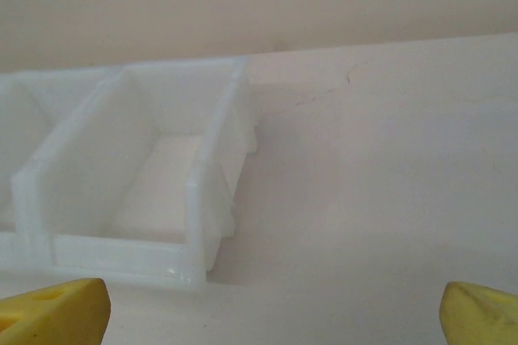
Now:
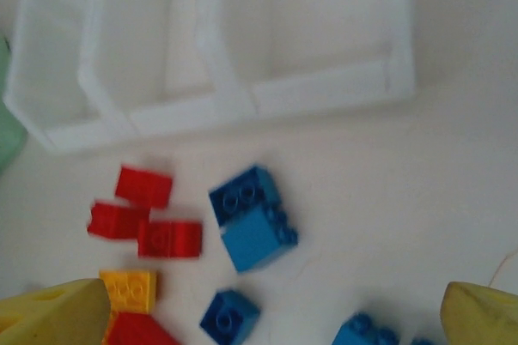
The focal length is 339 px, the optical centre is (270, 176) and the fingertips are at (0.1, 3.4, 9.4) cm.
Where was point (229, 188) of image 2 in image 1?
out of view
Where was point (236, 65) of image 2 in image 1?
[46, 211]
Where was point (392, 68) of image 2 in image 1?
[182, 256]
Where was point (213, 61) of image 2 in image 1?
[21, 199]
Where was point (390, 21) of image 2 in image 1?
[184, 211]
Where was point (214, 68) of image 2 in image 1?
[20, 206]
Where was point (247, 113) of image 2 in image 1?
[43, 262]
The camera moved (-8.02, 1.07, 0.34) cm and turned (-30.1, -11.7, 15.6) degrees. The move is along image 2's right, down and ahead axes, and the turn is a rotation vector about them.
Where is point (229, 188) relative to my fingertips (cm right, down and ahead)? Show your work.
Match in image 1: out of view, so can't triangulate
Depth: about 26.3 cm
Right of the camera = (x - centre x) * depth / focal length = (229 - 270) * 26.3 / 339 = -3.2 cm
Down from the camera = (y - centre y) * depth / focal length = (188 - 176) * 26.3 / 339 = 0.9 cm
From the fingertips = (right, down, depth) - fingertips = (-3.2, 0.9, 26.3) - (0.1, 3.4, 9.4) = (-3.3, -2.5, 16.9) cm
Between the fingers? no
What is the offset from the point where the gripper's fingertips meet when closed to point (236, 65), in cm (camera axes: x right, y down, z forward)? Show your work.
Match in image 1: (46, 211)
Lens distortion: small
Corrected for the turn = (46, 211) rotated by (30.1, 11.7, -15.6) degrees = (121, 81)
Shift in x = 121 - 236 = -115 px
Pixels from centre = 121 - 270 = -149 px
Depth = (focal length * move right - pixels from centre * move ahead) / shift = (339 * (-8.02) - (-149) * 0.34) / (-115) = (-2718.78 - (-50.66)) / (-115) = -2668.12 / (-115) = 23.2 cm
Right of the camera = (x - centre x) * depth / focal length = (236 - 270) * 23.2 / 339 = -2.3 cm
Down from the camera = (y - centre y) * depth / focal length = (65 - 176) * 23.2 / 339 = -7.6 cm
From the fingertips = (right, down, depth) - fingertips = (-2.3, -7.6, 23.2) - (0.1, 3.4, 9.4) = (-2.4, -11.0, 13.8) cm
Between the fingers? no
